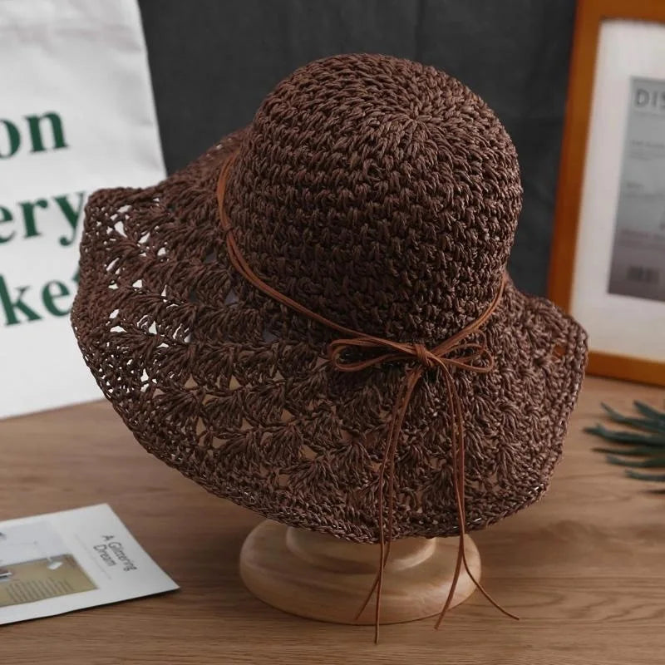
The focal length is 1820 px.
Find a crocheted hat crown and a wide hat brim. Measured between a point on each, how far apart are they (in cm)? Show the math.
Crocheted hat crown: at (378, 197), depth: about 113.6 cm
Wide hat brim: at (288, 386), depth: about 118.2 cm
Offset in the image plane: about 13.3 cm
Depth offset = 118.2 - 113.6 = 4.6 cm
Total distance = sqrt(offset in the image plane^2 + depth offset^2) = sqrt(13.3^2 + 4.6^2) = 14.1 cm
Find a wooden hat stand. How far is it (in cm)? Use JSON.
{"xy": [352, 574], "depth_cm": 125.6}
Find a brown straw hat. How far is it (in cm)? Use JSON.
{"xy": [337, 312], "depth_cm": 117.7}
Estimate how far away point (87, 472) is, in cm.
143.4
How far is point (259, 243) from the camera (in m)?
1.18
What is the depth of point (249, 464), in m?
1.18
